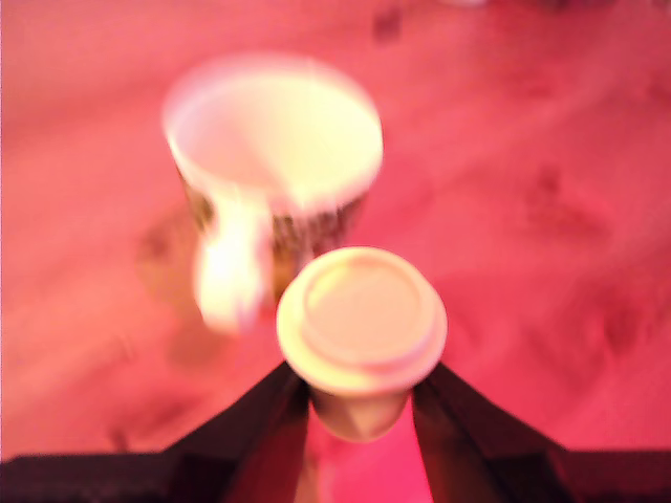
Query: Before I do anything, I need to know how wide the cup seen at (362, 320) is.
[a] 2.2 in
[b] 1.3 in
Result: [b] 1.3 in
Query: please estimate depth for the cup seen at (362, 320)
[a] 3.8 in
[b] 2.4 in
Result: [a] 3.8 in
